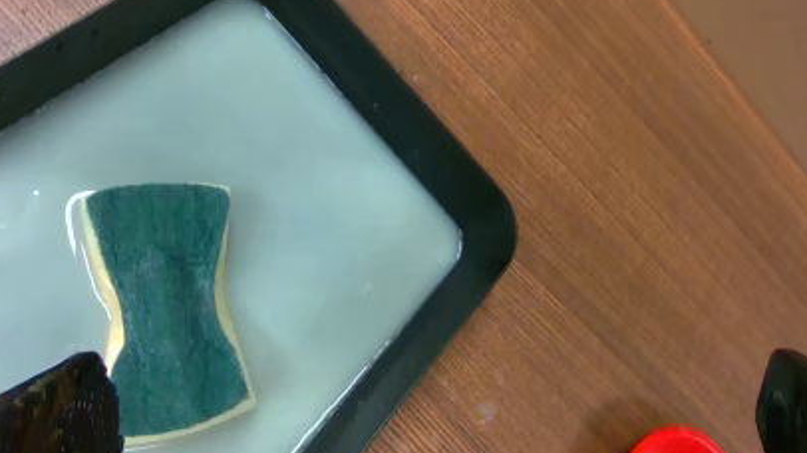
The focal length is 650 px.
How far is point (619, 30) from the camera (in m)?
0.434
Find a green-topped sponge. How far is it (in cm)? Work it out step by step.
Pixel: (156, 225)
Opposite edges: (153, 185), (183, 433)
Span in pixels = √((183 - 153)² + (433 - 185)²) = 250 px
Actual span ≈ 8.8 cm
Depth = focal length · actual span / span in pixels = 650 · 8.8 / 250 = 22.9 cm
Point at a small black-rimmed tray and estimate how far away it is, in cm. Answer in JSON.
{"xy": [219, 84], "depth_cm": 29.1}
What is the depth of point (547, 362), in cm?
33.3
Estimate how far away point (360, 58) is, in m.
0.298
